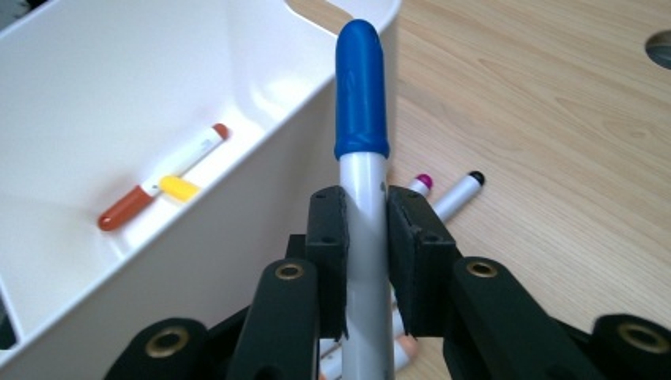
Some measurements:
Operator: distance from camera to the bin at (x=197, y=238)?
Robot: Approximately 14 centimeters.
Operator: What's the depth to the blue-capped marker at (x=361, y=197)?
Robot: 9 centimeters, roughly.
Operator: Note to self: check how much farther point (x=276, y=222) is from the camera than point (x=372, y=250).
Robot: It's 9 centimeters deeper.
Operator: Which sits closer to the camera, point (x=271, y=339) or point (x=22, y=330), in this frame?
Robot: Point (x=271, y=339), it seems.
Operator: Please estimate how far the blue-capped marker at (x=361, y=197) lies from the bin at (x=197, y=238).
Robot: They're about 8 centimeters apart.
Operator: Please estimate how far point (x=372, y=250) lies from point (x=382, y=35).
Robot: Roughly 10 centimeters in a straight line.
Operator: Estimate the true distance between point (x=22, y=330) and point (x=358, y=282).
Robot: About 20 centimeters apart.
